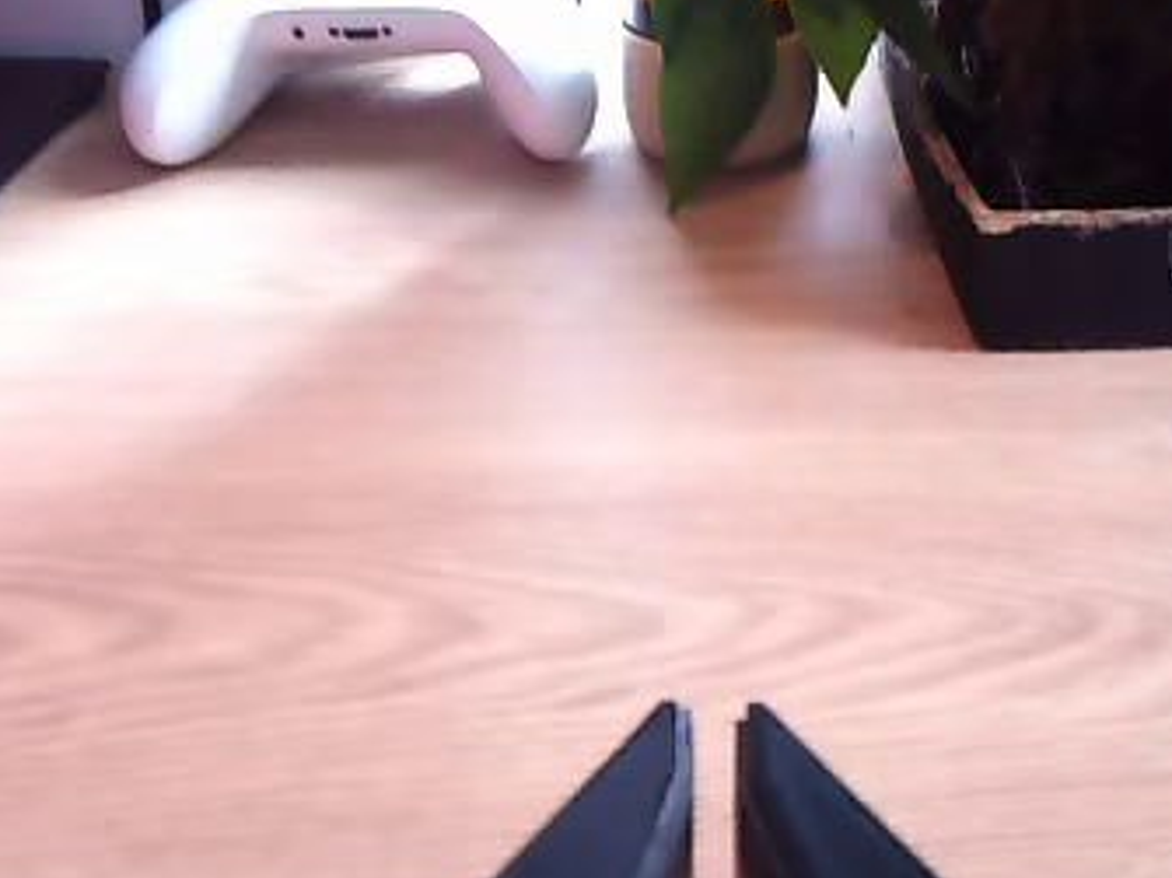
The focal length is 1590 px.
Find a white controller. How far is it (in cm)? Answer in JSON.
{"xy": [211, 61], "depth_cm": 53.4}
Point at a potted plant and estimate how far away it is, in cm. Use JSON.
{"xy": [1166, 148], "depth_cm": 47.7}
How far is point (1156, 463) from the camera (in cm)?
38.3
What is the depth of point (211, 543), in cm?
36.8
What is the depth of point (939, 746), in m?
0.310
